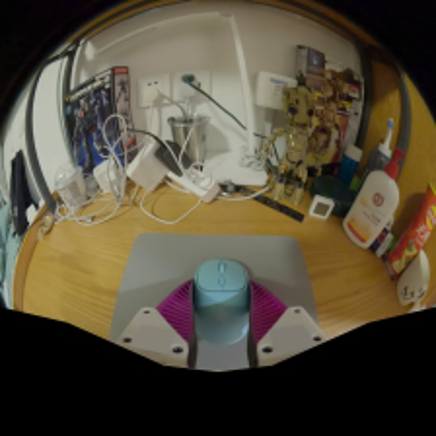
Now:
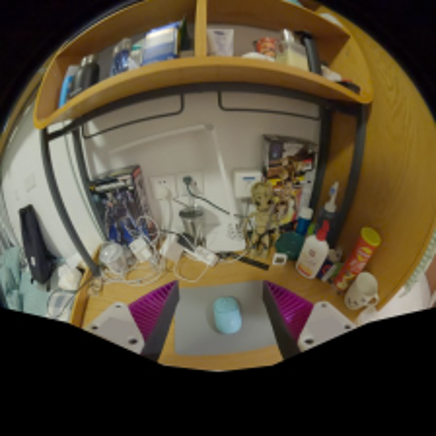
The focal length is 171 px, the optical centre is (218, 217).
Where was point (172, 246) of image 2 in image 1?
[145, 161]
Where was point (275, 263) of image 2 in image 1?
[313, 214]
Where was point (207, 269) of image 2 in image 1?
[198, 206]
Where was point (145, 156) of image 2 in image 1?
[137, 56]
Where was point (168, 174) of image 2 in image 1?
[162, 73]
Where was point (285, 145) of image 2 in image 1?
[326, 56]
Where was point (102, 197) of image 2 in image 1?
[74, 107]
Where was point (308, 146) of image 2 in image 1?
[353, 72]
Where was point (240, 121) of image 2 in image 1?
[267, 27]
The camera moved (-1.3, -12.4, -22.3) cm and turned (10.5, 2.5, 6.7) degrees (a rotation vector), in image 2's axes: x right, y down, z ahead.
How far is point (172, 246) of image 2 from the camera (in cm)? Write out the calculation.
Same point in image 1: (145, 161)
Lens distortion: too large to triangulate
Estimated depth ≈ 52.5 cm
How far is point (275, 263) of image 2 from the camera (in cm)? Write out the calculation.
Same point in image 1: (313, 214)
Lens distortion: too large to triangulate
Estimated depth ≈ 52.4 cm
